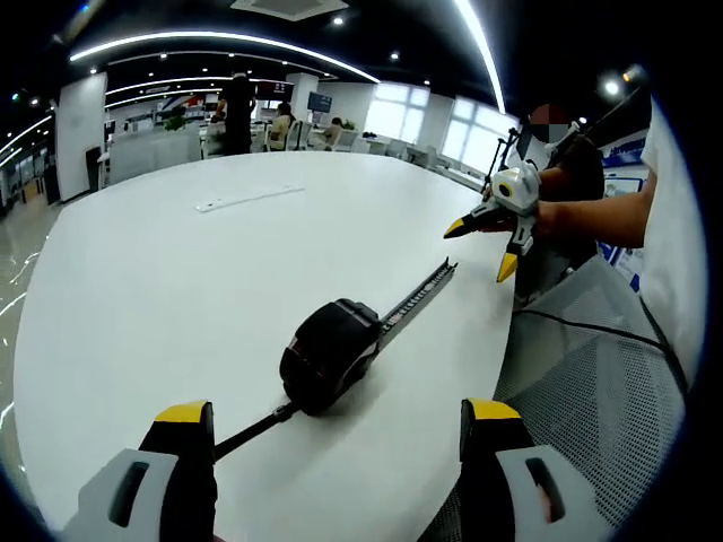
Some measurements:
- the point at (368, 238) observed depth: 44.0 cm
- farther-by the point at (341, 107) vs the point at (495, 395): 533.5 cm
- spatial distance the point at (367, 158) to the point at (495, 395): 145.3 cm
- spatial distance the point at (368, 238) to the point at (341, 107): 721.1 cm
- estimated depth of the point at (163, 372): 16.1 cm
